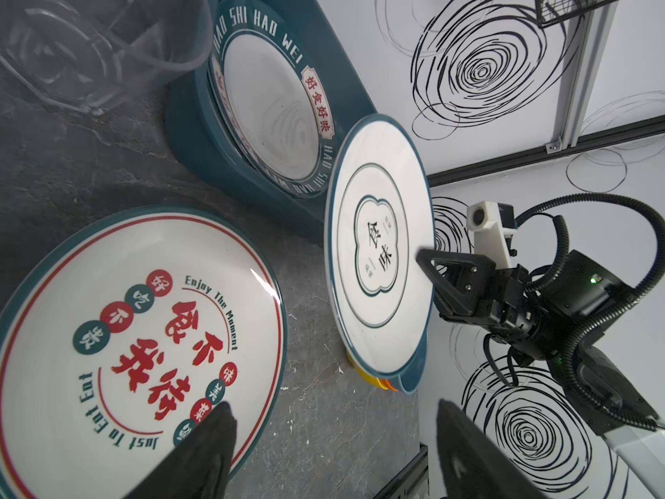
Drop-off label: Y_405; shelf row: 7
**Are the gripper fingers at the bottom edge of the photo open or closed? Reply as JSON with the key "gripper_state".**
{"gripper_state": "open"}

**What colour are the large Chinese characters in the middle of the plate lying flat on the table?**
Red

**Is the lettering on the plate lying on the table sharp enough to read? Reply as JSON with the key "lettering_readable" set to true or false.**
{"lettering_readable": true}

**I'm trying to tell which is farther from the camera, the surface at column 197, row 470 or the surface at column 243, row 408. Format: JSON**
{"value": "surface at column 243, row 408"}

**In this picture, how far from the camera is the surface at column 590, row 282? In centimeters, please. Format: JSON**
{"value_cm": 29.3}

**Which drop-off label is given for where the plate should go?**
The drop-off label given is Y_405.

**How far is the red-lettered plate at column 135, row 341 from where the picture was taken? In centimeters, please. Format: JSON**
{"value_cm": 18.4}

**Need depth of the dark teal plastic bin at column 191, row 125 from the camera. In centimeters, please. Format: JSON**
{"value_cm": 19.5}

